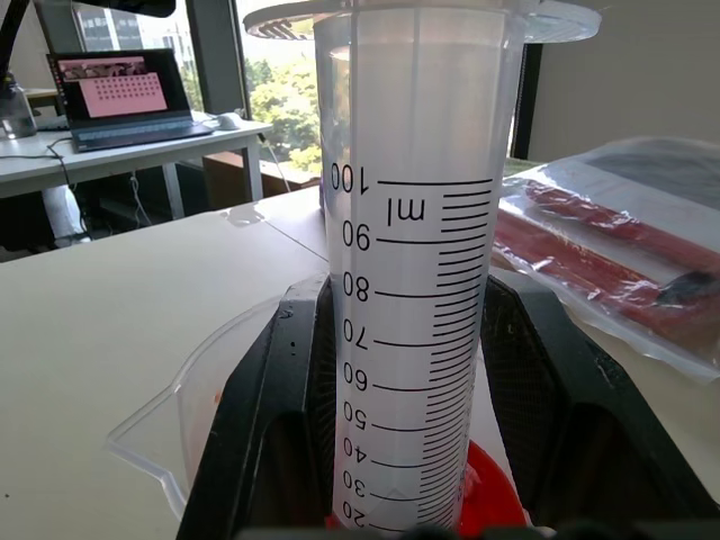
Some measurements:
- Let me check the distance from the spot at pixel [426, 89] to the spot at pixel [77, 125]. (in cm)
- My estimate is 135.1 cm.
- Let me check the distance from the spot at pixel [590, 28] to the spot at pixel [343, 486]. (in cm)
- My estimate is 10.0 cm.
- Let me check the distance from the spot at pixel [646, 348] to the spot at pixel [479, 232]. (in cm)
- My estimate is 24.5 cm.
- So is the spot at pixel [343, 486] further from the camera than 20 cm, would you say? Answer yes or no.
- no
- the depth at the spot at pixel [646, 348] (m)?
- Roughly 0.261 m from the viewpoint.
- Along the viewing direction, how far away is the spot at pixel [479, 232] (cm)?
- About 7.7 cm from the camera.
